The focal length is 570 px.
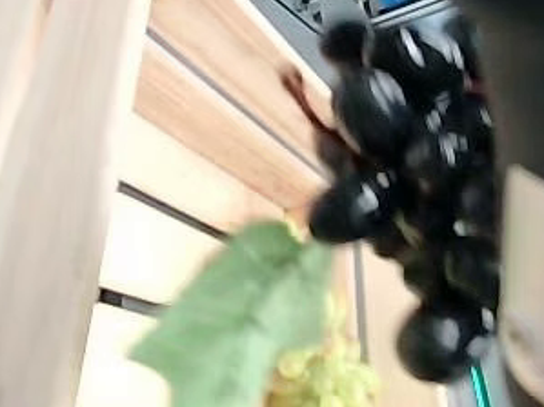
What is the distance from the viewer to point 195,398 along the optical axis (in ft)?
0.59

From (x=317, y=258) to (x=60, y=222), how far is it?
0.08 metres

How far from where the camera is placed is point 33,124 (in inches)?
8.83

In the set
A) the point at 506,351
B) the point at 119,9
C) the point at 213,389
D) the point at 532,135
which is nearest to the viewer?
the point at 532,135

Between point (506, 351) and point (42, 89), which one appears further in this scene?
point (42, 89)

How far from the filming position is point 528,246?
7.5cm

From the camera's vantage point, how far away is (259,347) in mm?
186

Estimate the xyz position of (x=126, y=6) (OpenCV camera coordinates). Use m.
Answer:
(-0.058, -0.079, 0.228)

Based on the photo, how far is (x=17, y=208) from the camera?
203 mm

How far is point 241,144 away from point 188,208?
0.06 m

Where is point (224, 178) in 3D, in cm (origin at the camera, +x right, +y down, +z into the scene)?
(-3.5, -1.9, 43.4)

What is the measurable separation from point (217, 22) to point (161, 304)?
6.58 inches

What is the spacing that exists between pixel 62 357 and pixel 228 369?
0.05m

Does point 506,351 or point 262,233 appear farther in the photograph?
point 262,233

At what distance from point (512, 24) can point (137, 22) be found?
191mm

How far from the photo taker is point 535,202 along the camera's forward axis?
0.07 m

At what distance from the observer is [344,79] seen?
0.17m

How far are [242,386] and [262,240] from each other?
48mm

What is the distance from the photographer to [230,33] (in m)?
0.30

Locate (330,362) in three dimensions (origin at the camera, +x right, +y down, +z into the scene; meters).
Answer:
(0.041, 0.111, 0.406)

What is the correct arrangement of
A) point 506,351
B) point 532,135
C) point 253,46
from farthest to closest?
point 253,46 > point 506,351 > point 532,135

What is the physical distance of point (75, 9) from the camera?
0.25 meters

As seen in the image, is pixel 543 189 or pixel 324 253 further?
pixel 324 253
